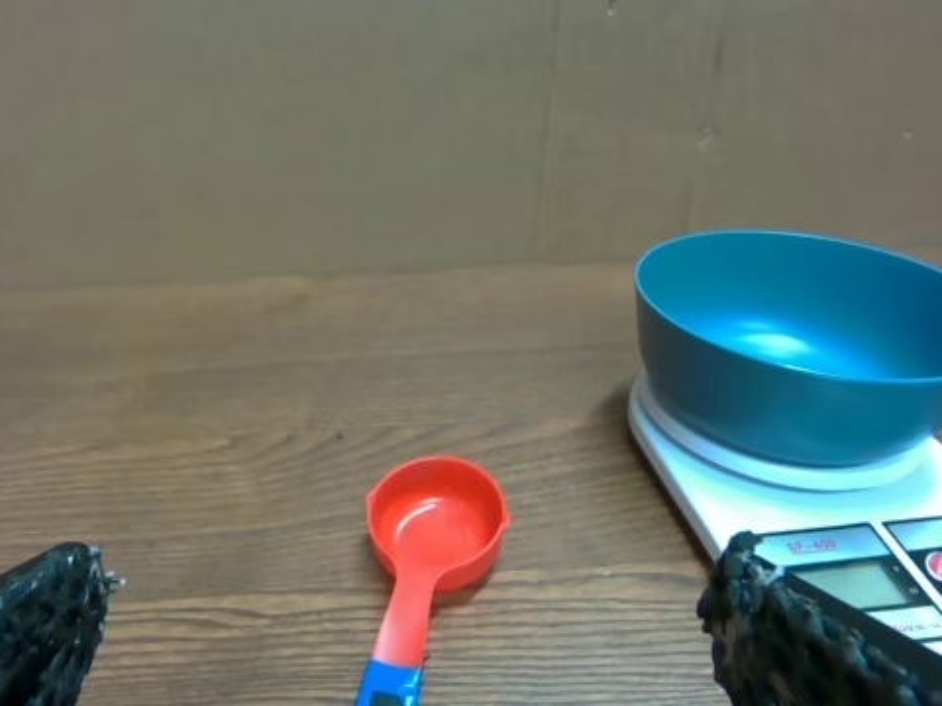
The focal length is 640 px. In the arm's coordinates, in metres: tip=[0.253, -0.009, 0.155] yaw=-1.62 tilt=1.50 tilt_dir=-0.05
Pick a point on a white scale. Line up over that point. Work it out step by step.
White scale: pixel (884, 514)
Spot straight below the gripper: below the picture
Offset right in the picture: about 0.220 m
Offset up in the picture: about 0.154 m
Picture right, in the arm's axes = (cos(yaw), sin(yaw)) = (cos(-1.62), sin(-1.62)) = (-0.049, -0.999)
Picture up, in the arm's axes = (-sin(yaw), cos(yaw)) = (0.999, -0.049)
Move = offset right * picture right + offset up * picture up = 0.220 * (-0.049, -0.999) + 0.154 * (0.999, -0.049) = (0.143, -0.227) m
New position = tip + move = (0.253, -0.009) + (0.143, -0.227) = (0.396, -0.236) m
Distance to move = sqrt(0.143^2 + (-0.227)^2) = 0.268 m
Lined up already (within 0.02 m)? 0.268 >= 0.02, so no
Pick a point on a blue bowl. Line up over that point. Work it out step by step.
Blue bowl: pixel (823, 348)
Spot straight below the gripper: below the picture
Offset right in the picture: about 0.246 m
Offset up in the picture: about 0.267 m
Picture right, in the arm's axes = (cos(yaw), sin(yaw)) = (cos(-1.62), sin(-1.62)) = (-0.049, -0.999)
Picture up, in the arm's axes = (-sin(yaw), cos(yaw)) = (0.999, -0.049)
Move = offset right * picture right + offset up * picture up = 0.246 * (-0.049, -0.999) + 0.267 * (0.999, -0.049) = (0.255, -0.259) m
New position = tip + move = (0.253, -0.009) + (0.255, -0.259) = (0.508, -0.268) m
Distance to move = sqrt(0.255^2 + (-0.259)^2) = 0.363 m
Lined up already (within 0.02 m)? 0.363 >= 0.02, so no
